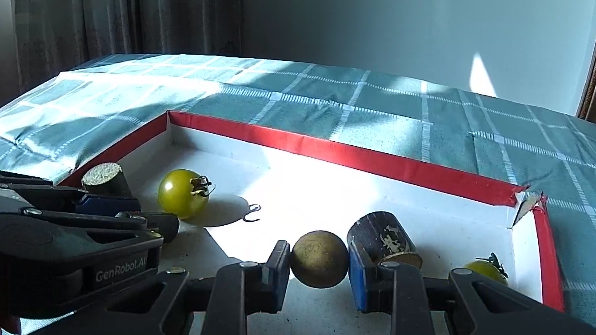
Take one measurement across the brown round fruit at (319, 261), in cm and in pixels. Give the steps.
Real size: about 2.4 cm
Edges: (319, 230), (319, 288)
Size in pixels = 288 - 230 = 58 px
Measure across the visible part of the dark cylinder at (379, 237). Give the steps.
Real size: about 3.5 cm
Edges: (347, 234), (411, 241)
Size in pixels = sqrt((411 - 347)^2 + (241 - 234)^2) = 64 px
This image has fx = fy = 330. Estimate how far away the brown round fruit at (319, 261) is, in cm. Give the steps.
Depth = focal length * real size / size in pixels = 330 * 2.4 / 58 = 13.7 cm
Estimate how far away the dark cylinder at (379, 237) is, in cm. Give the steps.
Depth = focal length * real size / size in pixels = 330 * 3.5 / 64 = 18.0 cm
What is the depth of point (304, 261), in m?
0.133
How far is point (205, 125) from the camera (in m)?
0.279
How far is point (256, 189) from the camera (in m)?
0.245
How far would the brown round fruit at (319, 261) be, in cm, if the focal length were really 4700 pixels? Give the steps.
Depth = focal length * real size / size in pixels = 4700 * 2.4 / 58 = 194.5 cm
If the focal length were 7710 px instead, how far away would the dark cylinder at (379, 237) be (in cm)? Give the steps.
Depth = focal length * real size / size in pixels = 7710 * 3.5 / 64 = 421.6 cm
